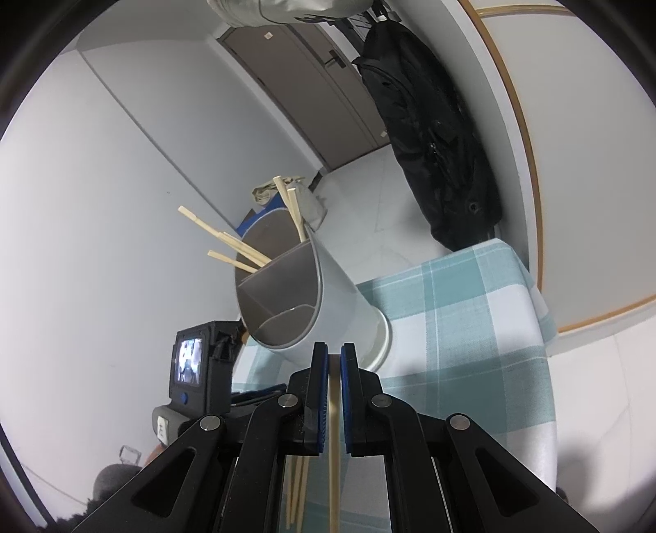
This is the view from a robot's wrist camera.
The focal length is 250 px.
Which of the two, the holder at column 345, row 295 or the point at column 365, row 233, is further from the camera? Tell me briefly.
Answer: The point at column 365, row 233, I'd say.
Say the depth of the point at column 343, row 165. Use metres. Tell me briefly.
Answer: Roughly 2.404 m from the viewpoint.
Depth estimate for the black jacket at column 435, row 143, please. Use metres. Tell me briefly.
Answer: Maybe 0.307 m.
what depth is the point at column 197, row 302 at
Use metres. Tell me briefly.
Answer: 1.112 m, roughly.
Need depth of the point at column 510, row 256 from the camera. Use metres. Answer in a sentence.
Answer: It's roughly 0.243 m from the lens.
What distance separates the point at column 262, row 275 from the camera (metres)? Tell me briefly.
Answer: 0.245 m, roughly.
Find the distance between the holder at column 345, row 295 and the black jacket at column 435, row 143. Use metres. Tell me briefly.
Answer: 0.267 m
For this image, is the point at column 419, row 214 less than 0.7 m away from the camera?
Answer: no
